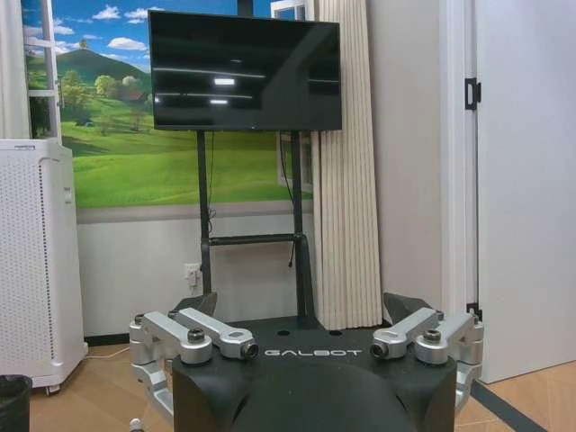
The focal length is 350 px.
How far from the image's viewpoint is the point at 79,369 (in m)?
1.668

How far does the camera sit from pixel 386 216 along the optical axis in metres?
1.971

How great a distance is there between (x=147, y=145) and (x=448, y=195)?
1.535 meters

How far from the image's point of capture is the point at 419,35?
5.121 feet

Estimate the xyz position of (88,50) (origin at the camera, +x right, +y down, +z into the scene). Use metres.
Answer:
(-1.032, -0.892, 1.845)

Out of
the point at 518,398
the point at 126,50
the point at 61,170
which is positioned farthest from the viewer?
the point at 126,50

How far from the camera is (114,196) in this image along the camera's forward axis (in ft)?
6.278

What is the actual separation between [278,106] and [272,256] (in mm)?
843

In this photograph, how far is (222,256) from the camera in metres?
2.033

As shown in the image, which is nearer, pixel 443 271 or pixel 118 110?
pixel 443 271

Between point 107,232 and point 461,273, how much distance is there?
1765 millimetres

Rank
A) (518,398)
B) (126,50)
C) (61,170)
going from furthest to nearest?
(126,50) > (61,170) > (518,398)

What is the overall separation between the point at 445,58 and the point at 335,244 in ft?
3.418

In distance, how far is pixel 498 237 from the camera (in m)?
1.442

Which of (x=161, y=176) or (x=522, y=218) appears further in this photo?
(x=161, y=176)

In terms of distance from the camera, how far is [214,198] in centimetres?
200.5

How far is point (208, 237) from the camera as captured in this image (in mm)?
1871

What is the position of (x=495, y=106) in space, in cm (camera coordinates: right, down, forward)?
(85.5, -45.5, 140.9)

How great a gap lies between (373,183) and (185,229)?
1.098m

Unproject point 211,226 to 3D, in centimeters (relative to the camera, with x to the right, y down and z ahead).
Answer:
(-40.9, 4.2, 201.4)

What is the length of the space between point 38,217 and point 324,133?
4.597 ft

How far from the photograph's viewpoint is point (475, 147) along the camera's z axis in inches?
55.64
